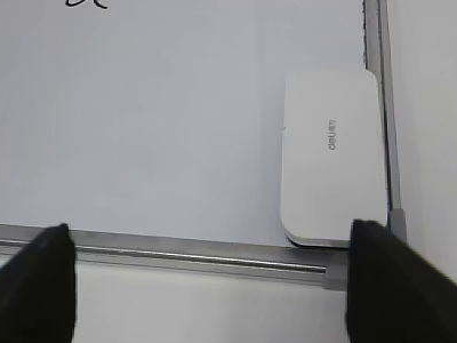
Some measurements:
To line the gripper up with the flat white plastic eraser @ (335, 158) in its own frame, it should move 82 millimetres to the right and 79 millimetres down.
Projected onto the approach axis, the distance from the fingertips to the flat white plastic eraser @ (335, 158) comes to 210 millimetres.
